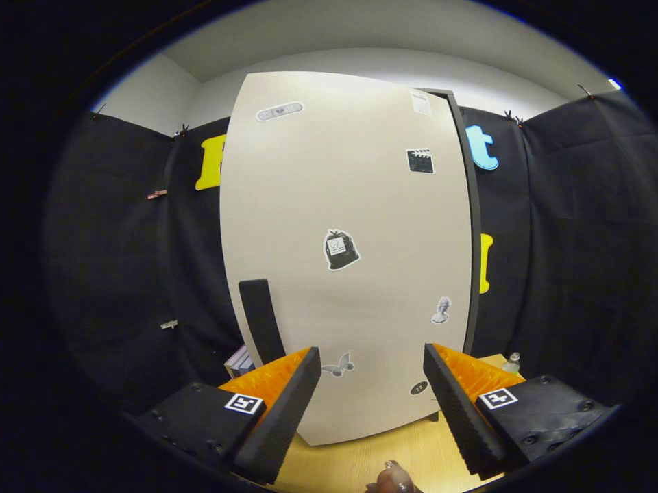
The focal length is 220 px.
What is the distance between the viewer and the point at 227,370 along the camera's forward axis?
51.2cm

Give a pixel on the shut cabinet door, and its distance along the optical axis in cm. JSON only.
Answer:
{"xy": [345, 259], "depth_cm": 27.5}

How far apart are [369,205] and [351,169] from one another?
0.193ft

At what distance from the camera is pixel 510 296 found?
86.1 centimetres

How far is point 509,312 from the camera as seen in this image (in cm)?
87.0

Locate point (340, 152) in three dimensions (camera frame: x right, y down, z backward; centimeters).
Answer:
(1.1, -13.9, -26.7)

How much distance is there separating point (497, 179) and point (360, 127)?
0.960 meters

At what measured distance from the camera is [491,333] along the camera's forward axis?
894 millimetres

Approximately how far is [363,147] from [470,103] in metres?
1.161

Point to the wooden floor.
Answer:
(364,459)

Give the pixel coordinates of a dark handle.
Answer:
[261, 320]

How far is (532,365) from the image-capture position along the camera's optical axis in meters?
0.663

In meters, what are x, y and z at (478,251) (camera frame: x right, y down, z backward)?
(0.246, 0.008, -0.316)

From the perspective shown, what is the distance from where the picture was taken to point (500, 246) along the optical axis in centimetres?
84.9

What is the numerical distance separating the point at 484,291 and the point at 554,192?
694 millimetres

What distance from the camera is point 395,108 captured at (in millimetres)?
280

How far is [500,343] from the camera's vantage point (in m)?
0.893

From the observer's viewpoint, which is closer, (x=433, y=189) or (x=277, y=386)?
(x=277, y=386)

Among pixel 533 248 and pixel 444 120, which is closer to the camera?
pixel 444 120

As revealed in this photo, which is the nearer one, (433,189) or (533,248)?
(433,189)
